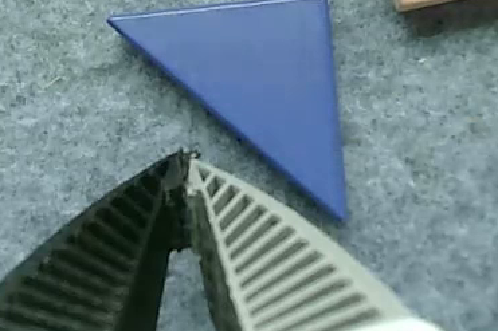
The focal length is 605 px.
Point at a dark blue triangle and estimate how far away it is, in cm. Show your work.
Pixel: (260, 75)
Edge pixels: (224, 123), (327, 2)
Size in pixels = √((327 - 224)² + (123 - 2)²) = 159 px
Actual size ≈ 3.2 cm
Depth = focal length · actual size / size in pixels = 605 · 3.2 / 159 = 12.2 cm
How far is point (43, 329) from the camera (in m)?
0.083
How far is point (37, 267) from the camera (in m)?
0.092
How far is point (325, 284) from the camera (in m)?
0.086
